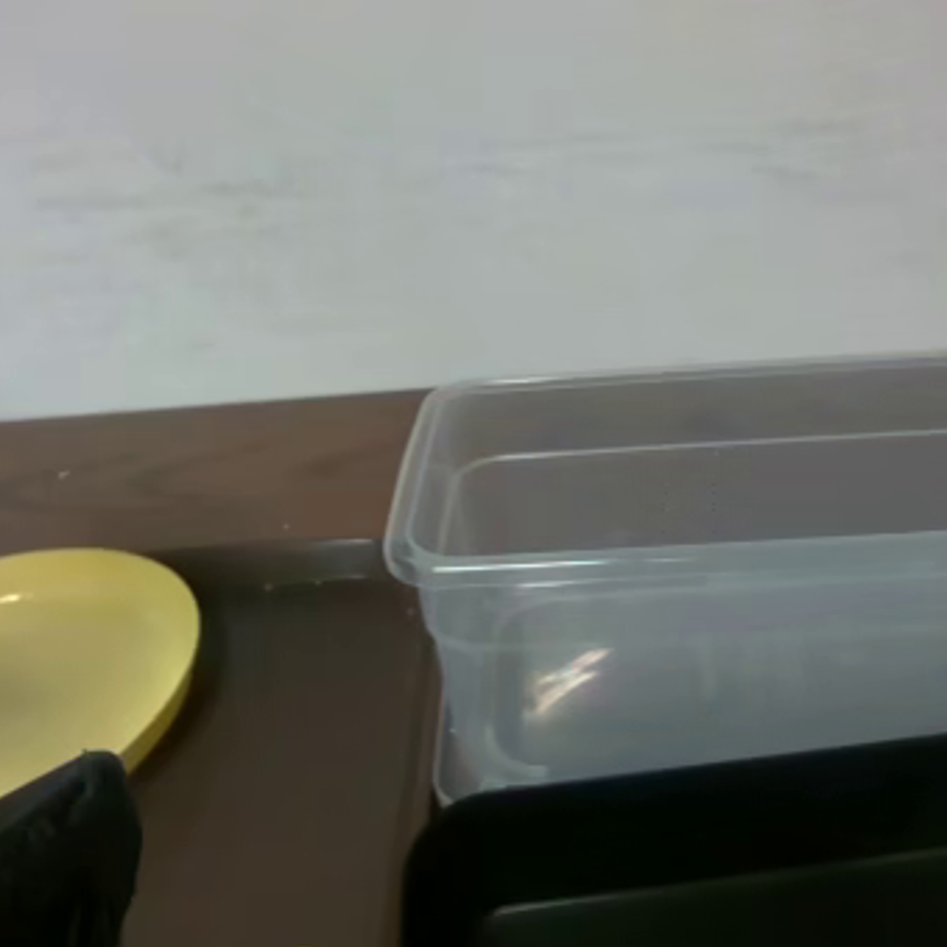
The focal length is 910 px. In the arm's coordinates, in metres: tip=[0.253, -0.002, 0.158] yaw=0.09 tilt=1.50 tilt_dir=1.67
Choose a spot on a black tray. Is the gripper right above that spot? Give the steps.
Black tray: at (805, 878)
Going straight down, the gripper lands: below the picture
Offset right in the picture: about 0.057 m
Offset up in the picture: about 0.117 m
Picture right, in the arm's axes = (cos(yaw), sin(yaw)) = (cos(0.09), sin(0.09)) = (0.996, 0.090)
Picture up, in the arm's axes = (-sin(yaw), cos(yaw)) = (-0.090, 0.996)
Move = offset right * picture right + offset up * picture up = 0.057 * (0.996, 0.090) + 0.117 * (-0.090, 0.996) = (0.046, 0.122) m
Goal = tip + move = (0.253, -0.002) + (0.046, 0.122) = (0.299, 0.120) m
Distance to move = sqrt(0.046^2 + 0.122^2) = 0.130 m
Lined up (within 0.02 m)? 0.130 >= 0.02, so no
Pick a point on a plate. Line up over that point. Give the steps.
Plate: at (4, 669)
Going straight down, the gripper lands: below the picture
Offset right in the picture: about -0.252 m
Offset up in the picture: about 0.228 m
Picture right, in the arm's axes = (cos(yaw), sin(yaw)) = (cos(0.09), sin(0.09)) = (0.996, 0.090)
Picture up, in the arm's axes = (-sin(yaw), cos(yaw)) = (-0.090, 0.996)
Move = offset right * picture right + offset up * picture up = -0.252 * (0.996, 0.090) + 0.228 * (-0.090, 0.996) = (-0.272, 0.204) m
Goal = tip + move = (0.253, -0.002) + (-0.272, 0.204) = (-0.019, 0.202) m
Distance to move = sqrt((-0.272)^2 + 0.204^2) = 0.340 m
Lined up before moving (within 0.02 m)? 0.340 >= 0.02, so no
